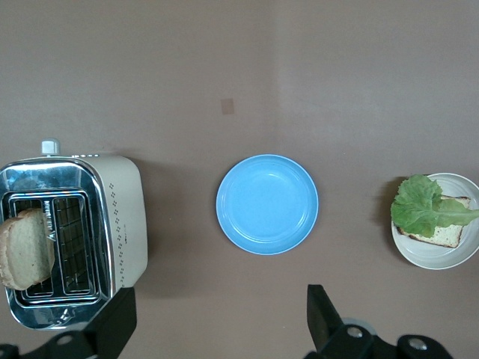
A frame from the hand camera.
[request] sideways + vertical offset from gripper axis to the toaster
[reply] Left: 200mm and up: 25mm.
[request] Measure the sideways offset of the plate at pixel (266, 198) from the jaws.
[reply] Right: 59mm.
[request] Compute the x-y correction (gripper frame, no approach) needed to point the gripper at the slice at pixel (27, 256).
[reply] Left: 278mm and down: 56mm.
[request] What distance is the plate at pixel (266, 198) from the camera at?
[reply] 578mm.
